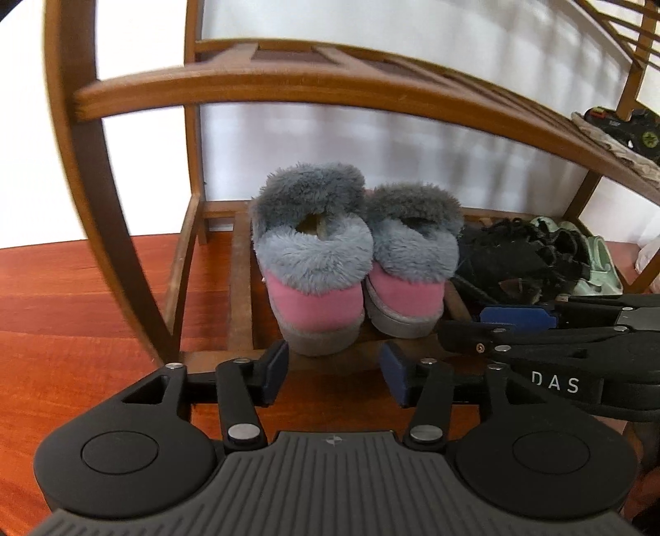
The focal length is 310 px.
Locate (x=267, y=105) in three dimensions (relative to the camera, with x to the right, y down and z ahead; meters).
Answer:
(-0.074, -0.178, 0.292)

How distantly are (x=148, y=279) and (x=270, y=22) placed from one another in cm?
32.4

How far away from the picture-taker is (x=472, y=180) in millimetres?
417

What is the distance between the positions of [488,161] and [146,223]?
0.492 meters

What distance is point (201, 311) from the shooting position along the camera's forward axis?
31.8 cm

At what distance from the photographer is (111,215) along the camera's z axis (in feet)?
0.346

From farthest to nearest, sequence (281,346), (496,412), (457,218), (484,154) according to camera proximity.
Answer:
(484,154) → (457,218) → (281,346) → (496,412)

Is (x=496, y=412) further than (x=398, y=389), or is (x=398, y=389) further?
(x=398, y=389)

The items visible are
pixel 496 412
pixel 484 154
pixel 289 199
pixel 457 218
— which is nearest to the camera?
pixel 496 412

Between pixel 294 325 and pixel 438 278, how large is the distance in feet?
0.379

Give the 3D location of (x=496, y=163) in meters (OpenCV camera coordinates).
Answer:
(0.240, -0.162, 0.401)

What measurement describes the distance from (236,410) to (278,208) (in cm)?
17.8

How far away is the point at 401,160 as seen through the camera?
0.375 metres

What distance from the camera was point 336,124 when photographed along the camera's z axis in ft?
1.067

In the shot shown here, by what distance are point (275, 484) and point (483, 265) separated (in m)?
0.300

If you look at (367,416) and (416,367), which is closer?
(416,367)

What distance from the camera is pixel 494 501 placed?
38 mm

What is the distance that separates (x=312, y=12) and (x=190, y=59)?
126mm

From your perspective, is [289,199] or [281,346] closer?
[281,346]

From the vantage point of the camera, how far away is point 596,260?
0.347m

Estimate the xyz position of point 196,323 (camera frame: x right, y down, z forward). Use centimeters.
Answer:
(-15.2, 5.6, 30.7)

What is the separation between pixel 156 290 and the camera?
1.070 feet

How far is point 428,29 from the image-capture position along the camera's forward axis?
251 millimetres
